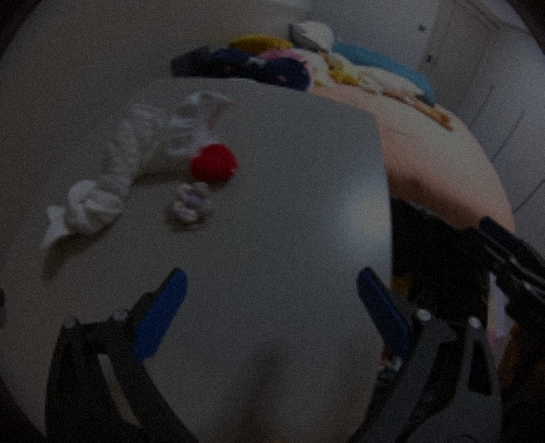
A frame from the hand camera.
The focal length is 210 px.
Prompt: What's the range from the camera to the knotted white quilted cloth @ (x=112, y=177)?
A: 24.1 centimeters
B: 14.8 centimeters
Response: B: 14.8 centimeters

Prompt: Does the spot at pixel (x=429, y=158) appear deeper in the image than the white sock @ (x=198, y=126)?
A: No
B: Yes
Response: B: Yes

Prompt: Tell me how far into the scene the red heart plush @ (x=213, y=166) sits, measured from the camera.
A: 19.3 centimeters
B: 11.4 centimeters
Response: A: 19.3 centimeters

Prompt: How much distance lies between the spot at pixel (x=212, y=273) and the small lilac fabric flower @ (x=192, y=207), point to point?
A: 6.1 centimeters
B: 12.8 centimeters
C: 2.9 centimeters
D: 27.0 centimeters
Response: A: 6.1 centimeters

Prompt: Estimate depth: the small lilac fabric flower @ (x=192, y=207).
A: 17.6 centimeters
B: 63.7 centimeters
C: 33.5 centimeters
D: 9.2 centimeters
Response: A: 17.6 centimeters

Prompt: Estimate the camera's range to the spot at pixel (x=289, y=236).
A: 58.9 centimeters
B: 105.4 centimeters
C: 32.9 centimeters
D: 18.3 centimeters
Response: D: 18.3 centimeters

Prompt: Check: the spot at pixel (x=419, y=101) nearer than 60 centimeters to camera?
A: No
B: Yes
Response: A: No

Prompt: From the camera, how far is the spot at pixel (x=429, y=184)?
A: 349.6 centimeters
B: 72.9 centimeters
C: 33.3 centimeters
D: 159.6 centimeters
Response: B: 72.9 centimeters

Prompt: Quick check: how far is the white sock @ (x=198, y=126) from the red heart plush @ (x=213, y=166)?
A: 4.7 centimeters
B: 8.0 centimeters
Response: A: 4.7 centimeters

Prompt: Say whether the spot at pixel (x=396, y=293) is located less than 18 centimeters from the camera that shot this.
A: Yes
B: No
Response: A: Yes

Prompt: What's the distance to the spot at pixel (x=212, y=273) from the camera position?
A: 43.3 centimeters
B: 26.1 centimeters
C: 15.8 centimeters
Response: C: 15.8 centimeters

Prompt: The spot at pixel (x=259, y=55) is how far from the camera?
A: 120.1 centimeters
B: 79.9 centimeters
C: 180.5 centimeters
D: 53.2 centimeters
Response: D: 53.2 centimeters

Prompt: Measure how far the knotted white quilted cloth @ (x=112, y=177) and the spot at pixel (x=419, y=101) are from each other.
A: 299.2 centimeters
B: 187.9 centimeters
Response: B: 187.9 centimeters

